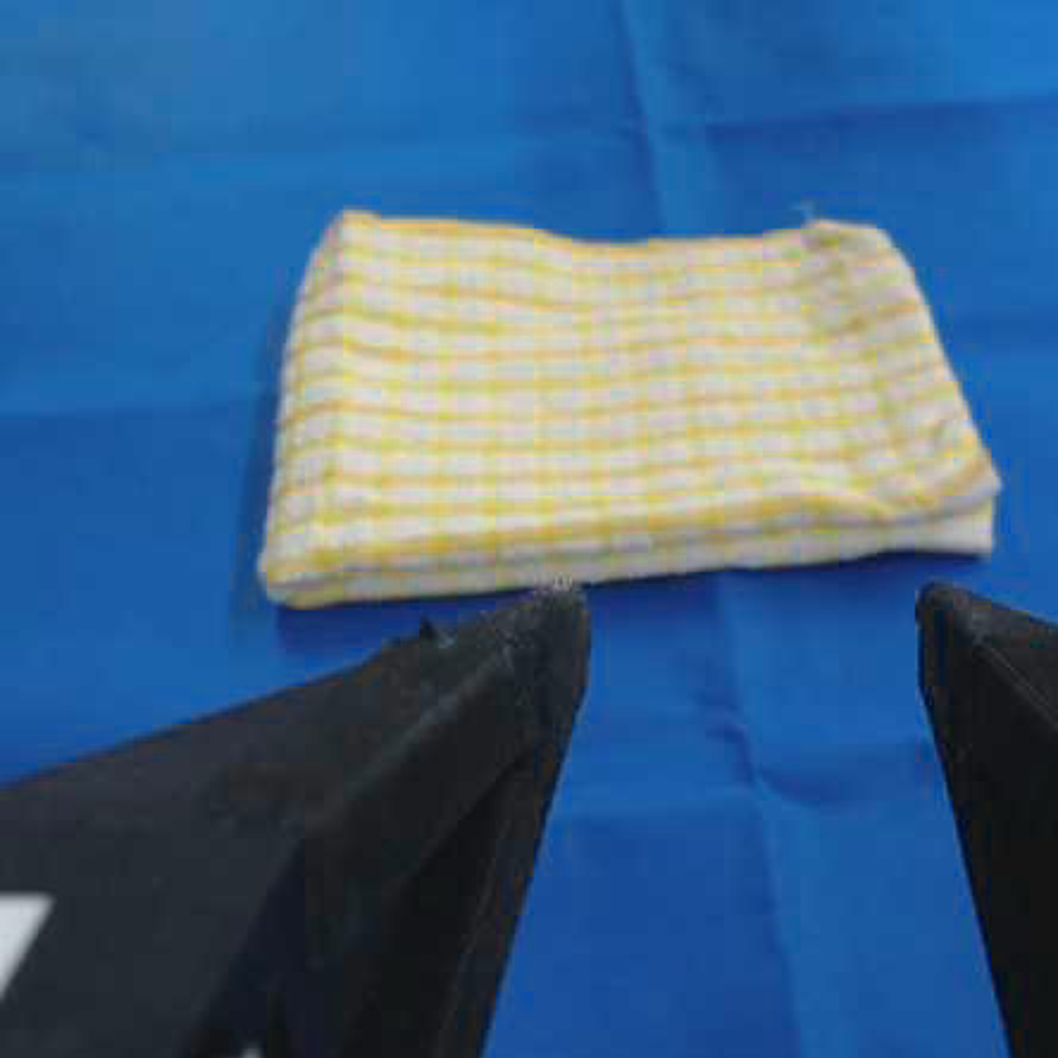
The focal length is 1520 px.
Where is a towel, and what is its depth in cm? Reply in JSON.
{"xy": [520, 406], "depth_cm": 41.3}
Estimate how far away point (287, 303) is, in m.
0.463
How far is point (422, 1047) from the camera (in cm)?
12.2
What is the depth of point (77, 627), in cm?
36.6
